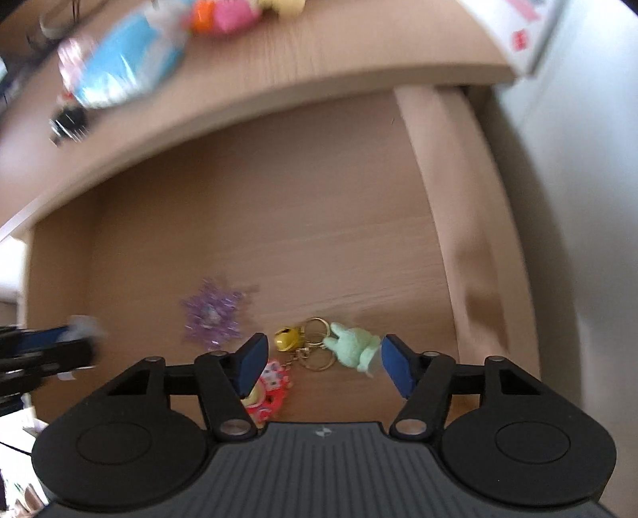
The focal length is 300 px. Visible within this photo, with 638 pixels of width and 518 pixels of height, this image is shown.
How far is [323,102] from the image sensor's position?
264 mm

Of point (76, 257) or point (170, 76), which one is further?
point (76, 257)

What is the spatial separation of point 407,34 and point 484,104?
8.6cm

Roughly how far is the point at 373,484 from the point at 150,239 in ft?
0.962

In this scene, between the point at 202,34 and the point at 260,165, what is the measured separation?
5.15 inches

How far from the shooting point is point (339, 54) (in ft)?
0.414

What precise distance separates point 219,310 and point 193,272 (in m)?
0.044

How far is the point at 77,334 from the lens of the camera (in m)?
0.127

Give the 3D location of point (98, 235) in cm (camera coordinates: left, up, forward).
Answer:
(26.3, 3.0, 28.5)

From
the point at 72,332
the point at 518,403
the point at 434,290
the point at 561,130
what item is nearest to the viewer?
the point at 518,403

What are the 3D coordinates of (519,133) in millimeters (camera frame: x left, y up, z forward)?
(-124, 80, 144)

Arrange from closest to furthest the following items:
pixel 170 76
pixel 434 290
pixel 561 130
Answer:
pixel 561 130, pixel 170 76, pixel 434 290

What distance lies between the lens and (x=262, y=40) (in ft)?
0.460

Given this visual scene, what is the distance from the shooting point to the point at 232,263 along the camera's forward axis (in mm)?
240

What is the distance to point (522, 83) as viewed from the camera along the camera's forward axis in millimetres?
119

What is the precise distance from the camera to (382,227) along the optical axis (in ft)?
0.737

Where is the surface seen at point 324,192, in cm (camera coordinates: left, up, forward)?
(-0.5, 5.4, 24.0)

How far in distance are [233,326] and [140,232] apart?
0.149m

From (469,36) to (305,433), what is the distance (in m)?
0.195

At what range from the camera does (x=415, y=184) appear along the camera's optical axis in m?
0.228

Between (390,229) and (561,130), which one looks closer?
(561,130)

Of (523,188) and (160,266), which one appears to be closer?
(523,188)

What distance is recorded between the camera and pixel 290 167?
251mm
